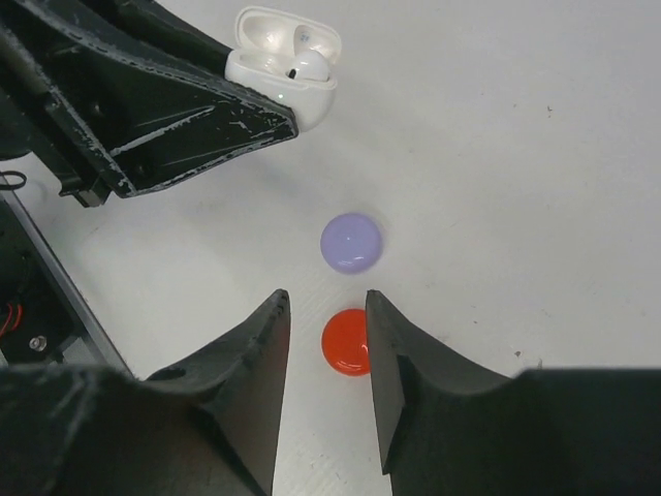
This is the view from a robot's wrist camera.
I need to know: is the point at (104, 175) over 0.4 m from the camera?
No.

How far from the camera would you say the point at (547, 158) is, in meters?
Depth: 0.326 m.

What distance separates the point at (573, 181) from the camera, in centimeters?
Depth: 31.6 cm.

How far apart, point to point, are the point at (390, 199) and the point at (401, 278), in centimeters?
Roughly 6.9 cm in a straight line.

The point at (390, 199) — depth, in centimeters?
Approximately 34.1 cm.

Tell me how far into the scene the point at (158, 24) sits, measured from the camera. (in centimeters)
It's roughly 17.1 cm from the lens.

